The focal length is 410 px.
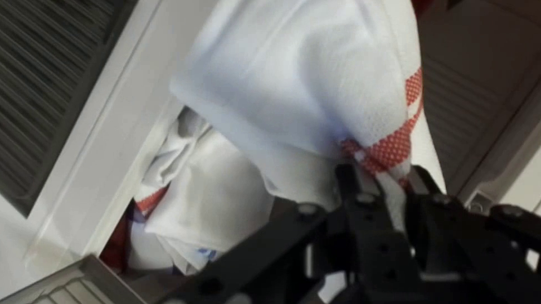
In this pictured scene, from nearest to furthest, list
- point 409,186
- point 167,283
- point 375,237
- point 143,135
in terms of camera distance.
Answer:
point 375,237
point 409,186
point 143,135
point 167,283

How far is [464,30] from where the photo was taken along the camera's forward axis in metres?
0.46

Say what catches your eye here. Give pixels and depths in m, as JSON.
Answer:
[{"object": "towel", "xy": [301, 63], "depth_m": 0.168}]

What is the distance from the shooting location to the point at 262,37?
0.551 ft

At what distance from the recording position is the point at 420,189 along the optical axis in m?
0.14

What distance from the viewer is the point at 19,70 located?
0.35 m

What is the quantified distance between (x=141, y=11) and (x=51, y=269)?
20.9cm

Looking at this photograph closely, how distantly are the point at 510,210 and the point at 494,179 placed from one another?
118 millimetres

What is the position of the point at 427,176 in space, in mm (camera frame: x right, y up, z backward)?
(56, -9, -143)

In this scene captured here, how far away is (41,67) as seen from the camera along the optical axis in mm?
336

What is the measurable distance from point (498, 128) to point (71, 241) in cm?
43.7

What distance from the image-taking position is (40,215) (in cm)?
33.6

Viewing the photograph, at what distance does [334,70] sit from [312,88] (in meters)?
0.01

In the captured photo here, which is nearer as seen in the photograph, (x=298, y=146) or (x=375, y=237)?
(x=375, y=237)

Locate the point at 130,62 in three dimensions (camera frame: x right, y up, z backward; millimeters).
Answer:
(-99, 64, -298)

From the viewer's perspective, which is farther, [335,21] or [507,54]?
[507,54]

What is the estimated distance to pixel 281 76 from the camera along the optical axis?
6.71 inches

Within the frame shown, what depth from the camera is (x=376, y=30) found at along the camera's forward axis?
0.16 meters
